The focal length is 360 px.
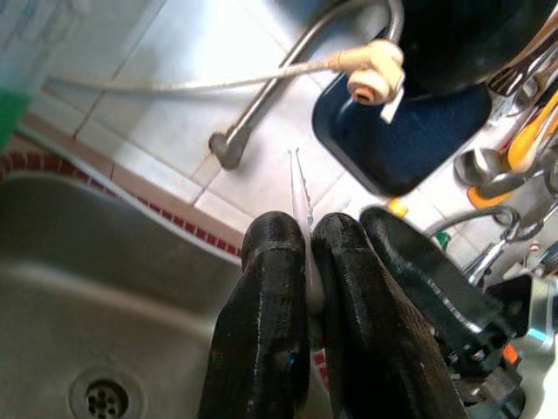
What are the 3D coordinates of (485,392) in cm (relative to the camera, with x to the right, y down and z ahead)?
(8.2, 7.4, 14.2)

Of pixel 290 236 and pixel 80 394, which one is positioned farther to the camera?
pixel 80 394

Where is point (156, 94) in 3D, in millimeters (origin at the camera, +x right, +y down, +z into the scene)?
(-164, -151, 452)

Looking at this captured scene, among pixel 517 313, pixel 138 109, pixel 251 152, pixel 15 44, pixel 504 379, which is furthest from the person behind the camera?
pixel 251 152

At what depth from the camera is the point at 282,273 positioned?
0.226ft

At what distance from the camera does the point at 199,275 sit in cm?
51.9

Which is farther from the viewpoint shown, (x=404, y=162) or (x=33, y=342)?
(x=404, y=162)

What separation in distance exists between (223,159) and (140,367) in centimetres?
28.9

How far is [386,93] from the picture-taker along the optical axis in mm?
341

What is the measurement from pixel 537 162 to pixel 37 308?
884 millimetres

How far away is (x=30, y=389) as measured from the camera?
0.34 meters

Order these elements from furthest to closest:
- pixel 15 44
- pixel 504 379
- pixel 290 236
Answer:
pixel 15 44 → pixel 504 379 → pixel 290 236

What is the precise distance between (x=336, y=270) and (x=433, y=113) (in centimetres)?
55.8

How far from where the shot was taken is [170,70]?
444mm

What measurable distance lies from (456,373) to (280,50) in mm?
448

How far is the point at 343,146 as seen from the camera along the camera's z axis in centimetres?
55.7

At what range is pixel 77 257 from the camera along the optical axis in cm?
43.6

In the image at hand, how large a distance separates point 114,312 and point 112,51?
13.28 inches

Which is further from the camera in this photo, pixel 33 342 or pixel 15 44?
pixel 33 342

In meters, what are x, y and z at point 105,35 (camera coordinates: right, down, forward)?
(-0.205, -0.204, 0.402)

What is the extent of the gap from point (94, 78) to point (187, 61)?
0.373 feet

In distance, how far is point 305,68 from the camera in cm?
38.8

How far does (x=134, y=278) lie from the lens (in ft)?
1.59
